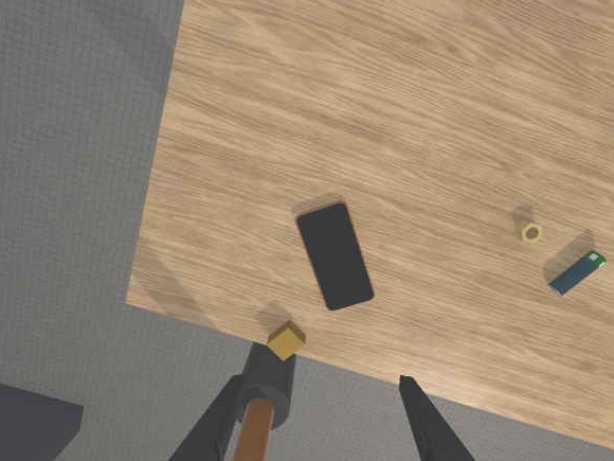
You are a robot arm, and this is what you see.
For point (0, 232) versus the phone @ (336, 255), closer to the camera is the phone @ (336, 255).
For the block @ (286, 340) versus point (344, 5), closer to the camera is point (344, 5).
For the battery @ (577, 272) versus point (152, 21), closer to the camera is the battery @ (577, 272).
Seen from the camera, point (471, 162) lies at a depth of 15 in.
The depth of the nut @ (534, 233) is 15 in.
